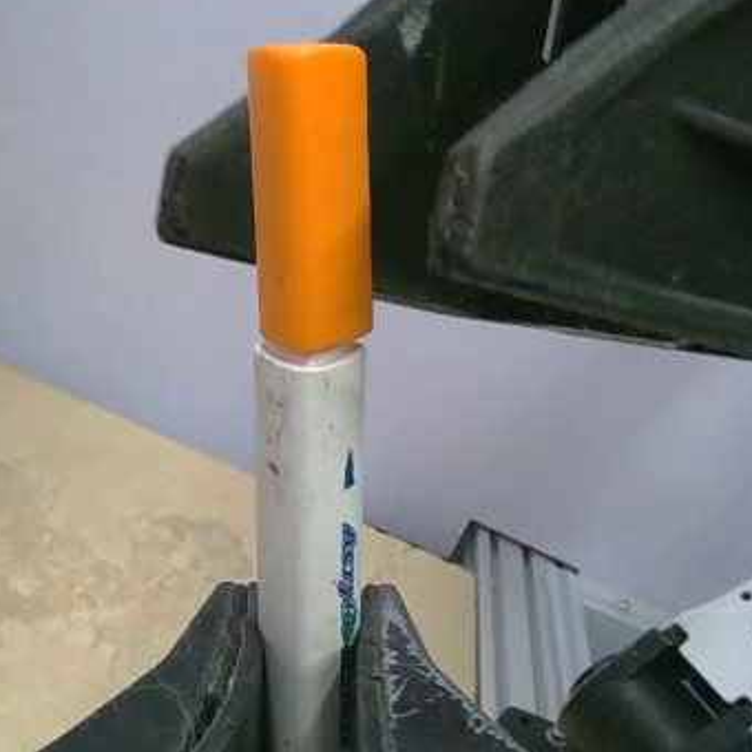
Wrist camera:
How wide is the orange pen cap, so I know how far to open the claw (cm)? Digits only.
Answer: 1.2
length the orange pen cap please
Use cm. Digits only.
Answer: 3.1
The orange pen cap @ [310, 193] to the white pen @ [310, 547], how far (cm)? Digits only.
Answer: 4.0
What depth would a depth sensor at the camera report for the orange pen cap (cm)? Digits only.
Answer: 9.7
Find the depth of the white pen. Use cm. Digits only.
Answer: 11.1
